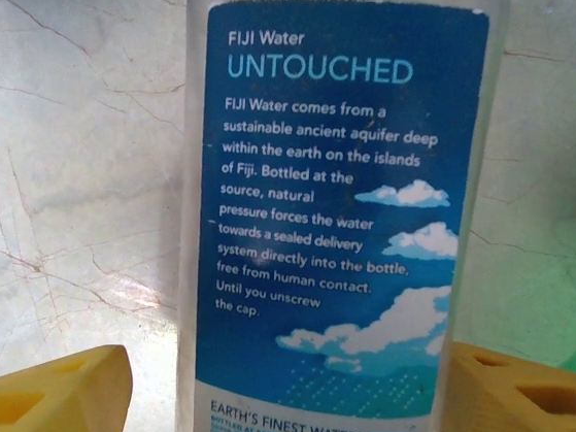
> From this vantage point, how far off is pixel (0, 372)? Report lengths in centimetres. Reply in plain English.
The camera depth at pixel (0, 372) is 12.8 cm.
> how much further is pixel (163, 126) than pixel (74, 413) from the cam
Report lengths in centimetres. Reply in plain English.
With pixel (74, 413) set to zero depth, pixel (163, 126) sits at 4.6 cm.
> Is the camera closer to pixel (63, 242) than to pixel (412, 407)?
no
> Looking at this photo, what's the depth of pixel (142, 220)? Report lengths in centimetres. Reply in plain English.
In camera coordinates, pixel (142, 220) has a depth of 11.8 cm.
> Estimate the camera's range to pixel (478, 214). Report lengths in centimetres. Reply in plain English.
In camera coordinates, pixel (478, 214) has a depth of 11.4 cm.
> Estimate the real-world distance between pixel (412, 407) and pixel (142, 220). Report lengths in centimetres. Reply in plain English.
The distance separating pixel (412, 407) and pixel (142, 220) is roughly 8.8 cm.
